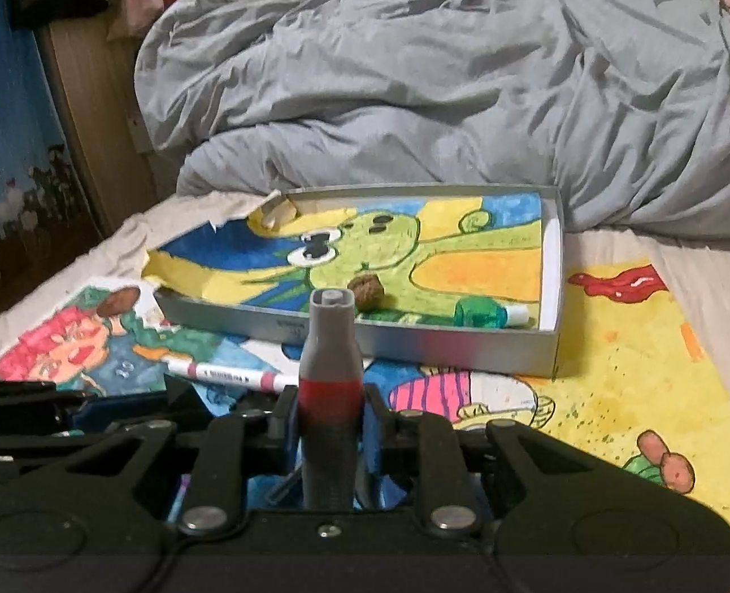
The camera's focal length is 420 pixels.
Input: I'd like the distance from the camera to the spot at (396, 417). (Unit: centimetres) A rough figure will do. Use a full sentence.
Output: In camera coordinates, the spot at (396, 417) has a depth of 10 cm.
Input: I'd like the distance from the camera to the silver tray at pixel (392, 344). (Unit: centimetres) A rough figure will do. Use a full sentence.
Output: In camera coordinates, the silver tray at pixel (392, 344) has a depth of 27 cm.
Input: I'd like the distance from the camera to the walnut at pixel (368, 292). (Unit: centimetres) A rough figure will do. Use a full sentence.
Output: In camera coordinates, the walnut at pixel (368, 292) has a depth of 34 cm.
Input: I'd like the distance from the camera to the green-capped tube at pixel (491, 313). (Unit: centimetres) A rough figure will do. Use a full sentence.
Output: In camera coordinates, the green-capped tube at pixel (491, 313) has a depth of 28 cm.
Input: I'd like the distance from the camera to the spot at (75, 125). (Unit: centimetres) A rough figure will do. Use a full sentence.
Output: In camera coordinates, the spot at (75, 125) has a depth of 98 cm.
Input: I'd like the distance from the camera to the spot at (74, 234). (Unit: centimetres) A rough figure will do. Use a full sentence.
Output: In camera coordinates, the spot at (74, 234) has a depth of 105 cm.
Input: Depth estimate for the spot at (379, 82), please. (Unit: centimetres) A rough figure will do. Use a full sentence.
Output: The image puts the spot at (379, 82) at a depth of 51 cm.
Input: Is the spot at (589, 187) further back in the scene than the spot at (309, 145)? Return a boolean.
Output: false
